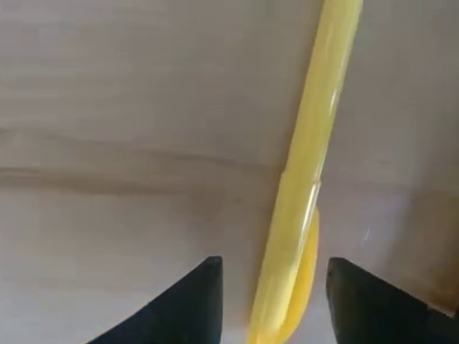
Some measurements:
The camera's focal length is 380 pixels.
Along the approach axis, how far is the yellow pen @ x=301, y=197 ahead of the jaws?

0.5 inches.

